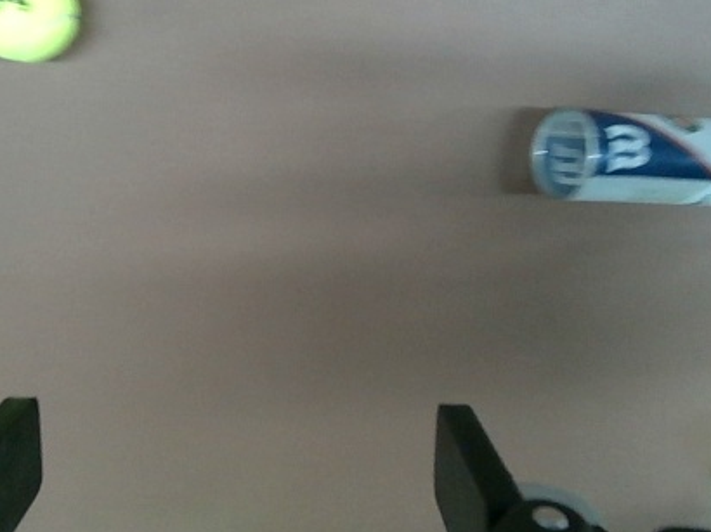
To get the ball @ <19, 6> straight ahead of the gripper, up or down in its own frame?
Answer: Go up.
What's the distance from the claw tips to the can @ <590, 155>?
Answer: The gap is 0.417 m.
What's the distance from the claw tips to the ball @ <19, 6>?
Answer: The gap is 0.341 m.
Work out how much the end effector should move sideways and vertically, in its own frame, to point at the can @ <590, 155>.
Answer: Shift 0.238 m to the right and 0.057 m up.
